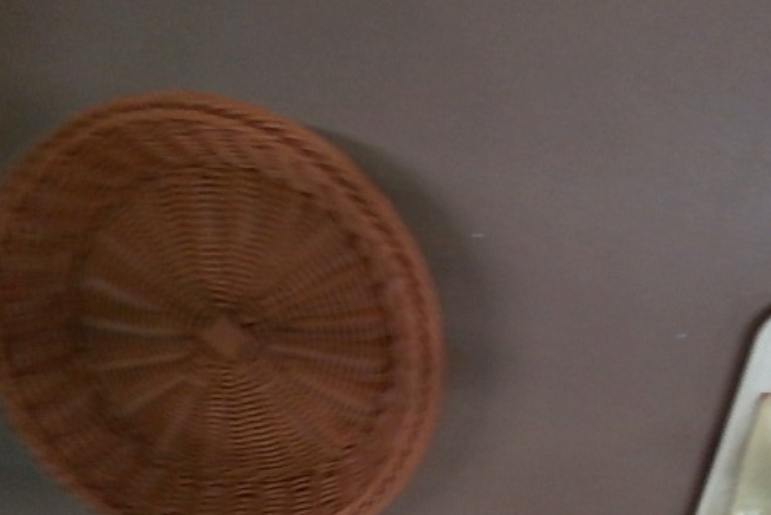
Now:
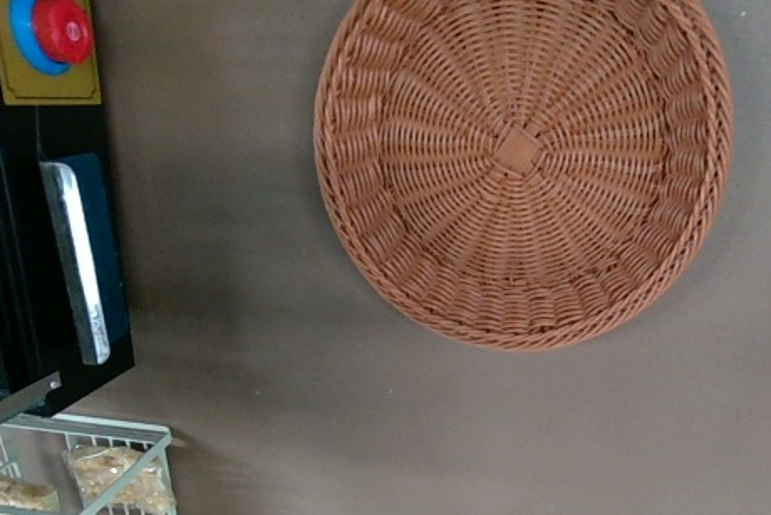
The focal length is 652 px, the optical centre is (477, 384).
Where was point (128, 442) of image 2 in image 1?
out of view
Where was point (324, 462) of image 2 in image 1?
out of view
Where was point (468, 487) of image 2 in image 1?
out of view
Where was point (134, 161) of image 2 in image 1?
out of view
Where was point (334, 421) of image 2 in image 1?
out of view
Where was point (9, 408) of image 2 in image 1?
out of view
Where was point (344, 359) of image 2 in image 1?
out of view
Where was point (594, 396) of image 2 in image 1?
out of view
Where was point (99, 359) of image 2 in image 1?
out of view
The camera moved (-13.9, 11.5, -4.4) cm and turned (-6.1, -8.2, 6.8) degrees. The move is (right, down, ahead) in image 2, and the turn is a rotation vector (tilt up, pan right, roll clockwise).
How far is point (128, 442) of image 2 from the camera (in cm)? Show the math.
Same point in image 1: out of view, so can't triangulate
Depth by eye ≈ 65.9 cm
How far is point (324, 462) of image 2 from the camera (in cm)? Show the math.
Same point in image 1: out of view, so can't triangulate
Depth by eye ≈ 66.4 cm
